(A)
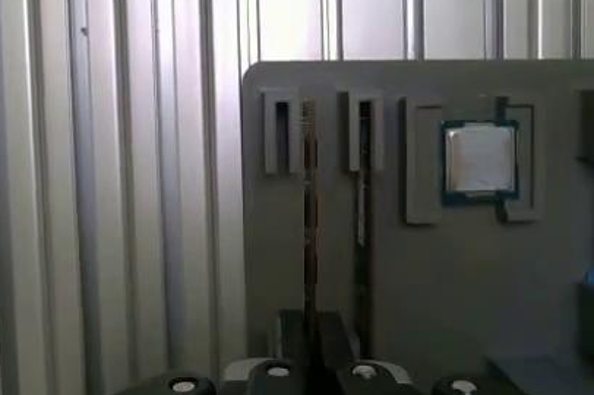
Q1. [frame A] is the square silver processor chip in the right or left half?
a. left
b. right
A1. b

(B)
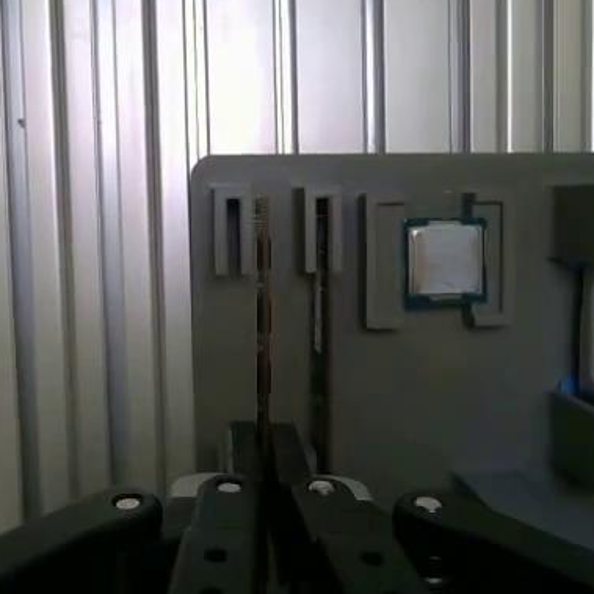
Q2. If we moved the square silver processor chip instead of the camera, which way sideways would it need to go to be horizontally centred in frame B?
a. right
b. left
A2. b

